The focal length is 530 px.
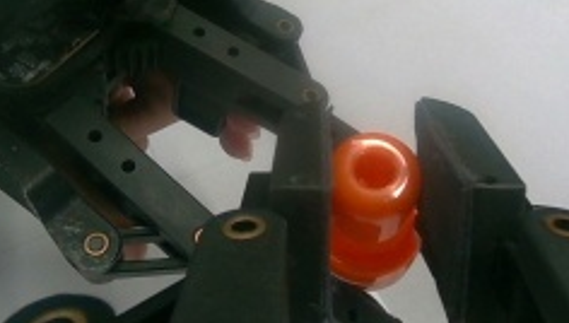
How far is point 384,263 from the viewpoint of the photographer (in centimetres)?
9.7

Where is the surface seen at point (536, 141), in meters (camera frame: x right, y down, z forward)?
(0.130, -0.010, 0.261)

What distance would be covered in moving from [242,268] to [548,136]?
0.808 ft

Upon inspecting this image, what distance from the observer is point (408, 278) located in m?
0.220

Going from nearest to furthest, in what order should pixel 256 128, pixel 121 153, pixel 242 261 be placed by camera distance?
1. pixel 242 261
2. pixel 121 153
3. pixel 256 128

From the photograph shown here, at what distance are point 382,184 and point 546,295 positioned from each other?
0.131 feet

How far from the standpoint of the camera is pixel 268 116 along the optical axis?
147 mm

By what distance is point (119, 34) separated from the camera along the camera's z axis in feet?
0.433

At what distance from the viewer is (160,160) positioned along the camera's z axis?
303 mm

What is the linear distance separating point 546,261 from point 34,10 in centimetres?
10.1

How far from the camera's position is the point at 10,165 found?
0.112 meters

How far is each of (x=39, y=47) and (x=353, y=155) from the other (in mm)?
74

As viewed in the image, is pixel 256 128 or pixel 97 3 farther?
pixel 256 128

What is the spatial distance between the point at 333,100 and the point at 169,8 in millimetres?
191

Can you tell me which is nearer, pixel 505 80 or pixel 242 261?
pixel 242 261

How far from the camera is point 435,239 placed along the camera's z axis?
3.36 inches

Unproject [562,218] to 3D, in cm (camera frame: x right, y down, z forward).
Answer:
(3.8, 0.8, 6.9)

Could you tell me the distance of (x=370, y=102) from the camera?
1.006 feet

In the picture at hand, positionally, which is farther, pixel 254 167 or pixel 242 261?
pixel 254 167

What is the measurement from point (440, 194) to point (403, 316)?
13.9 cm

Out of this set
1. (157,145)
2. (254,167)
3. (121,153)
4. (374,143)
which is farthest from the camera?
(157,145)

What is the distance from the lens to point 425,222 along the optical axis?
0.300 ft

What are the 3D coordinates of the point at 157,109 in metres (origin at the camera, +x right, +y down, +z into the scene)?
(-0.044, -0.019, 0.189)
